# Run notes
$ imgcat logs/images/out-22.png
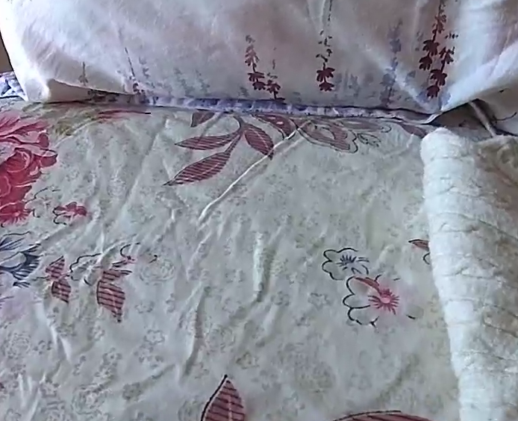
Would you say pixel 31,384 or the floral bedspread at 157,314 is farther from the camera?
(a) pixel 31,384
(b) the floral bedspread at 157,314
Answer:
b
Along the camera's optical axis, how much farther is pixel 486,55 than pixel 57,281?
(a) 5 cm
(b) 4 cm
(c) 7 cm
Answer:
b
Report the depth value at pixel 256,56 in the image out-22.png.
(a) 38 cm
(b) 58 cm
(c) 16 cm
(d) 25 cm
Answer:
d
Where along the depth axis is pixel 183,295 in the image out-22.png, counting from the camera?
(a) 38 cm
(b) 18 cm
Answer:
b
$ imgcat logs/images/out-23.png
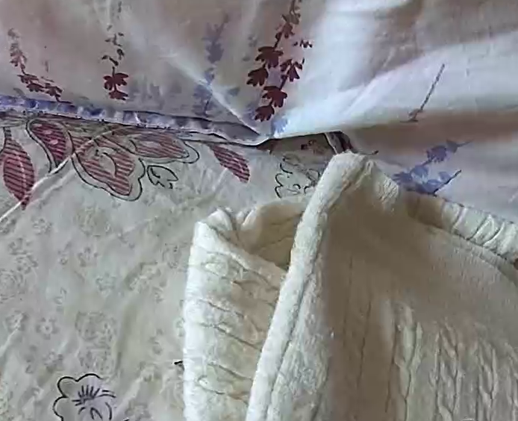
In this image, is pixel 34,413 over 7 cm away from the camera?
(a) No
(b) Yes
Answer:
b
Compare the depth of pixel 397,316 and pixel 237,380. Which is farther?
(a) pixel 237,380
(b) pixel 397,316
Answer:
b
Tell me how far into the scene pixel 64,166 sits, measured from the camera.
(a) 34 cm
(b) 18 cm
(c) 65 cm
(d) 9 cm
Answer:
b
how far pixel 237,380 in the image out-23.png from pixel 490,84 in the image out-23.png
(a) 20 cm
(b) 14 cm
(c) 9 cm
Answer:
b
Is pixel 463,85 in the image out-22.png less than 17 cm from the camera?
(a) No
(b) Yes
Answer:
a
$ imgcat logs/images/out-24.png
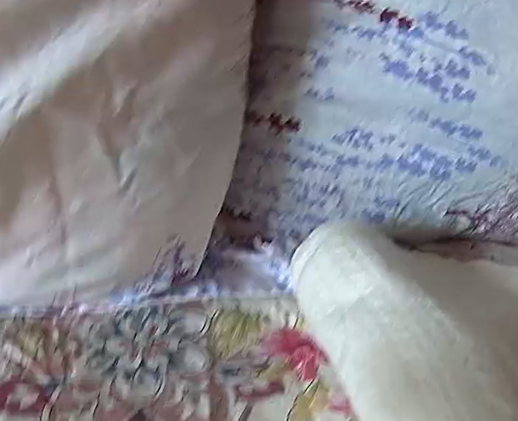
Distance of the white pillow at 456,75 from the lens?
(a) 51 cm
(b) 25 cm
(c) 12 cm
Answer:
b
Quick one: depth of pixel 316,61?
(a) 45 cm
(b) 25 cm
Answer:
b
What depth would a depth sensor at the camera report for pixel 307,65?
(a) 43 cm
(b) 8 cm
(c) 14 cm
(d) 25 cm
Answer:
d
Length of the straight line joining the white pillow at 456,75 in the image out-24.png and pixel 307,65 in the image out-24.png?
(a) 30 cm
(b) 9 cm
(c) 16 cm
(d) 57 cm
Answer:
b
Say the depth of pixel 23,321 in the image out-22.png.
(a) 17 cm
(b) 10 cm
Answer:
a
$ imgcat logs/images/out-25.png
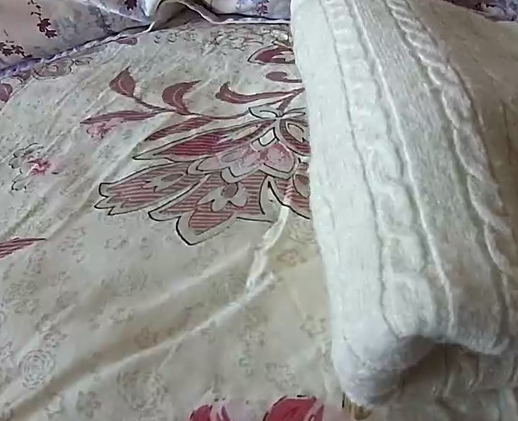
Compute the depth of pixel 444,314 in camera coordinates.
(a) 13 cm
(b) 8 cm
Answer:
b
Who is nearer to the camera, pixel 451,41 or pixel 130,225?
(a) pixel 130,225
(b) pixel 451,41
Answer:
b
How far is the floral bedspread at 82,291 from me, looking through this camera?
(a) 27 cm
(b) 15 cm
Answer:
b
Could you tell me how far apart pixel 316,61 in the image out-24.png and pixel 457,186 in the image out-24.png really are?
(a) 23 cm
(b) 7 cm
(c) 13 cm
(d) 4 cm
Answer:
c
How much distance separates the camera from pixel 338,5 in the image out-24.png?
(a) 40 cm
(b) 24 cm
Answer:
b
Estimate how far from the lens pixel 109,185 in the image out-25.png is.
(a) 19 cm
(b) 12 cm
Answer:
a
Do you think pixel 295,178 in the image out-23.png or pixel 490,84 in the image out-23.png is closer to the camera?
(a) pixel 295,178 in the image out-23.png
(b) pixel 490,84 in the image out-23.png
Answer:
b
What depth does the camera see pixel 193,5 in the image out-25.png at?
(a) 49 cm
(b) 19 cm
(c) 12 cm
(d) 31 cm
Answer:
d
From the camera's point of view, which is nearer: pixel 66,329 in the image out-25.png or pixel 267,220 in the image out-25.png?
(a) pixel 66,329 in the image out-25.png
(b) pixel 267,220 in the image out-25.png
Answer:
a
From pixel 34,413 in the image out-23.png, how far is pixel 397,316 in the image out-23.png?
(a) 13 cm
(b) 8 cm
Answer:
a
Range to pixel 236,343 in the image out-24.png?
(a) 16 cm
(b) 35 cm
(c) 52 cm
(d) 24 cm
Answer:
d
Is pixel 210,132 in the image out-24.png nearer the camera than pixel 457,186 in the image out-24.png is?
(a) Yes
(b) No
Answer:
a
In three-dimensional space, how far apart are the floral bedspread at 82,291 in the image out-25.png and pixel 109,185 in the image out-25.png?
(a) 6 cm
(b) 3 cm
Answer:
a
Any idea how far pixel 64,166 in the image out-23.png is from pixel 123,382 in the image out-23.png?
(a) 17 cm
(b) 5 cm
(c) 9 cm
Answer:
c
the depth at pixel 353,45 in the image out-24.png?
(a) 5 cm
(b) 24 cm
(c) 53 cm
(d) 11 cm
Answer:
b
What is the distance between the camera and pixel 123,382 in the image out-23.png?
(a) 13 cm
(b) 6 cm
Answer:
a
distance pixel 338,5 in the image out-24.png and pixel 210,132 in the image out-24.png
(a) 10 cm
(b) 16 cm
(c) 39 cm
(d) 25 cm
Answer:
a
